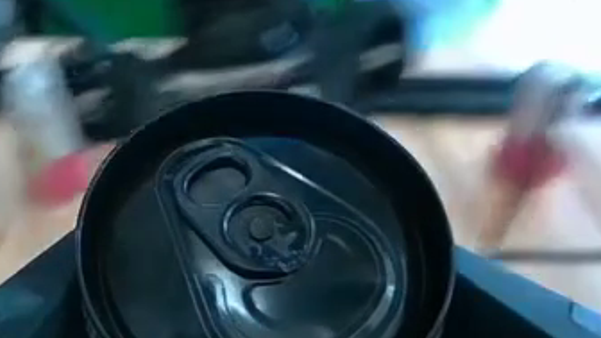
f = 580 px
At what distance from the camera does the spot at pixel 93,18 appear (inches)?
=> about 60.8 in
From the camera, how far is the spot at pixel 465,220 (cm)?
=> about 57.6 cm
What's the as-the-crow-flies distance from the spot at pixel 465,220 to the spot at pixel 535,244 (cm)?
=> about 6.2 cm
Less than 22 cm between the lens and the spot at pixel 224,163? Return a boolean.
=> true
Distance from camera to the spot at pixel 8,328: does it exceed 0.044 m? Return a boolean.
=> true
